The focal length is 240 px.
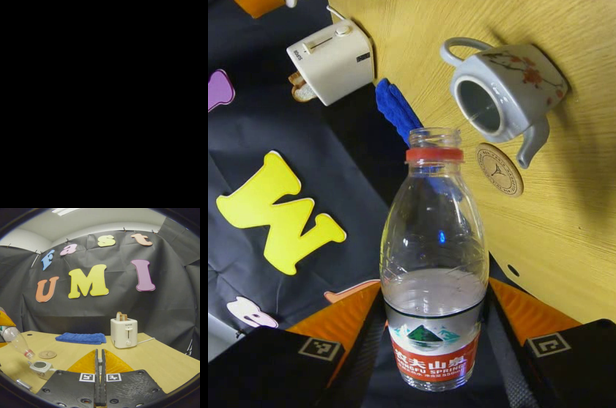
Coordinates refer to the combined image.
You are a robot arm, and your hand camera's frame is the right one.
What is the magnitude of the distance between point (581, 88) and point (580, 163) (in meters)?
0.085

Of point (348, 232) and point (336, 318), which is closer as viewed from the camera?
point (336, 318)

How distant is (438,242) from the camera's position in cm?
9.5

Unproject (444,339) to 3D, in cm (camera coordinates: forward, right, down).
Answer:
(9.1, 1.3, 7.1)

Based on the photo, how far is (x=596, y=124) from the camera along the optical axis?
0.412ft

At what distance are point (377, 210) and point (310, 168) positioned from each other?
0.226m

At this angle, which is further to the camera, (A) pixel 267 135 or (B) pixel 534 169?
(A) pixel 267 135

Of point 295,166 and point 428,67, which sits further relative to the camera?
point 295,166

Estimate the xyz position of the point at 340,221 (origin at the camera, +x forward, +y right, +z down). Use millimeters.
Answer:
(639, -201, 58)

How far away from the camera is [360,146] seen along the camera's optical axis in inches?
22.91

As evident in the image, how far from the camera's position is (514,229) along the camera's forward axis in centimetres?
45.9

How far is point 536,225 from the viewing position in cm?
34.7

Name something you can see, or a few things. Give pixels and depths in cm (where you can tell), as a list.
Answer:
- teapot (507,97)
- coaster (500,170): 33.1 cm
- water bottle (433,263)

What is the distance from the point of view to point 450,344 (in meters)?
0.092

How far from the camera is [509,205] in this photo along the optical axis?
398mm

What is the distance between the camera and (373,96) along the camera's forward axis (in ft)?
1.813

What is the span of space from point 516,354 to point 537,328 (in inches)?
0.82

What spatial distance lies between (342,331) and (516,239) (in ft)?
1.596
